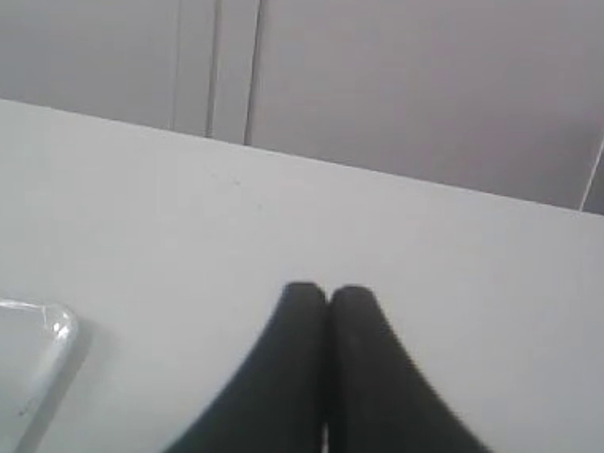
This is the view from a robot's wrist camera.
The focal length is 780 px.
camera range to the spot at pixel [360, 156] (mm): 1047
distance from the spot at pixel [229, 285] to the spot at pixel [357, 308] (mm): 496
which farther the spot at pixel [229, 285] or the spot at pixel [357, 308]: spot at pixel [229, 285]
depth to the spot at pixel [222, 249] (mm): 638
the spot at pixel [24, 197] range from camera (mm): 676
depth offset the spot at pixel [561, 95] relative to the spot at pixel [127, 407] (mm): 445
